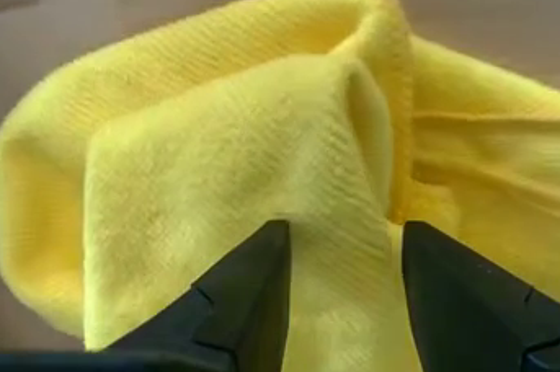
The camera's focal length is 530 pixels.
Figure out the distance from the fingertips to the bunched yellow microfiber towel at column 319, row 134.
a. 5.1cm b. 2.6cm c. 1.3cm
b
